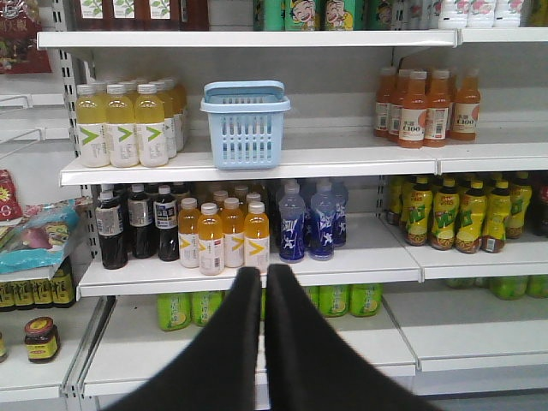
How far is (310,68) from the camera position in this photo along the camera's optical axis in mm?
1268

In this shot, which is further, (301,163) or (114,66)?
(114,66)

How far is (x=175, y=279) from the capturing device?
1.080 metres

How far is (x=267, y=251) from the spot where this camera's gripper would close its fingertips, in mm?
985

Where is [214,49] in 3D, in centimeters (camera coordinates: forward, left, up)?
(123.0, 14.2, 40.7)

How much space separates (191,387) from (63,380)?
123.1cm

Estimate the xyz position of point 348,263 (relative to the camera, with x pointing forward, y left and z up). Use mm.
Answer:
(1153, -234, -203)

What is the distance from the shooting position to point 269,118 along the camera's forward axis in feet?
2.998

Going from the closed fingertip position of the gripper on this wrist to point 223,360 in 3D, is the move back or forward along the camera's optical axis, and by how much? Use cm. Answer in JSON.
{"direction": "back", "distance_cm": 4.9}

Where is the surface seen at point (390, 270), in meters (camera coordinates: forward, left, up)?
(1.122, -0.338, -0.215)

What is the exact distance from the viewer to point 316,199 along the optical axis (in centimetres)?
112.8

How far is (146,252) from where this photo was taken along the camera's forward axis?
3.866 feet

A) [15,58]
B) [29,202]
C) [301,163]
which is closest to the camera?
[301,163]

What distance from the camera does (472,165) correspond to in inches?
40.49

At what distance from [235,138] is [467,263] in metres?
0.719

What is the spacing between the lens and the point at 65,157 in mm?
1271

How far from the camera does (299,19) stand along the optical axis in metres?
0.906

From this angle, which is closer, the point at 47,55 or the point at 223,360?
the point at 223,360

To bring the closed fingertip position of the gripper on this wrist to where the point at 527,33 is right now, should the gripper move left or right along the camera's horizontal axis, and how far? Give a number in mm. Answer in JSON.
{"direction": "right", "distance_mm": 571}

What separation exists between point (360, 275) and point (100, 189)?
0.798 meters

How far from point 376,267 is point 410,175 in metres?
0.308

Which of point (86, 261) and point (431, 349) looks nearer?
point (431, 349)

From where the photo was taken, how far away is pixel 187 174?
97.9 centimetres

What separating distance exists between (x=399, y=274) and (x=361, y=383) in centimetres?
113.1

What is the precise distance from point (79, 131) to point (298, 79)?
0.645 metres

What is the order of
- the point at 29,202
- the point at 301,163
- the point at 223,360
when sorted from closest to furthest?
the point at 223,360 < the point at 301,163 < the point at 29,202

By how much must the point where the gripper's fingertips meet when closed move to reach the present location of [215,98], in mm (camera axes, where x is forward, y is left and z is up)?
(837, 109, 235)
